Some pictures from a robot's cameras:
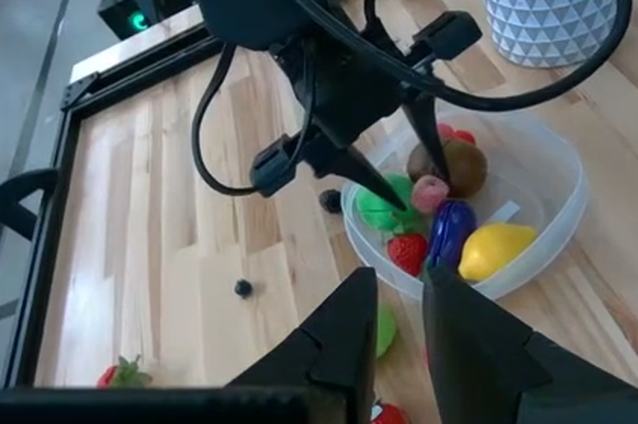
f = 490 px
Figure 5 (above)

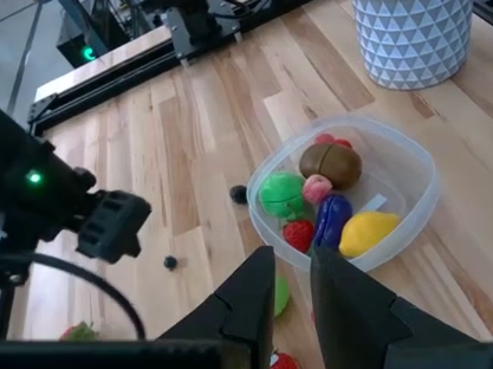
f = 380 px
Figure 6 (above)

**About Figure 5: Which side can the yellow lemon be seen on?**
Right.

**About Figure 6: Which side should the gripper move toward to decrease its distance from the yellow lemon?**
Right.

